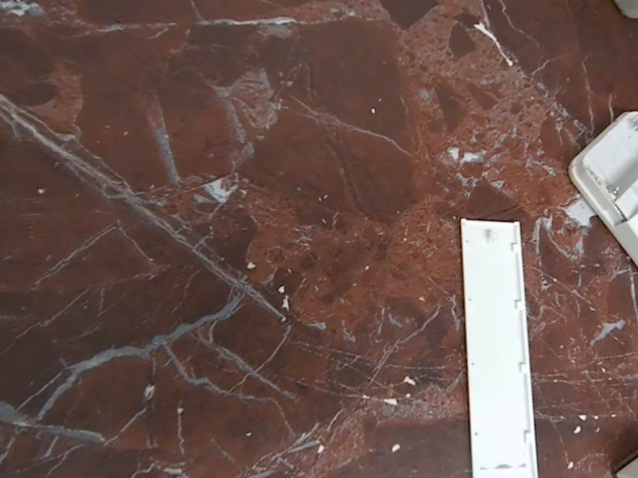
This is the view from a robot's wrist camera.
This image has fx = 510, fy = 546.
Query: Are the camera and pixel [132, 204] less than 47 centimeters apart? Reply YES or NO.
Result: YES
Query: For this image, determine the depth of pixel [548, 154]. Measure in cm. Number only.
Result: 24.4
Query: Depth of pixel [429, 457] from the viewer (cm)? Number only.
Result: 20.4
Query: What's the 3D distance pixel [398, 196] to pixel [429, 457] (cm)? Number only.
Result: 10.7
Query: How far from the camera would you say pixel [253, 344] is (cm)? Number only.
Result: 20.9
Query: From pixel [85, 223], how far is pixel [425, 324] (cm)? Number only.
Result: 14.3
Query: How far does pixel [398, 196] lie from the point of view of this shot (cm)? Number only.
Result: 23.0
Query: Quick one: depth of pixel [425, 324] (cm)? Number only.
Result: 21.7
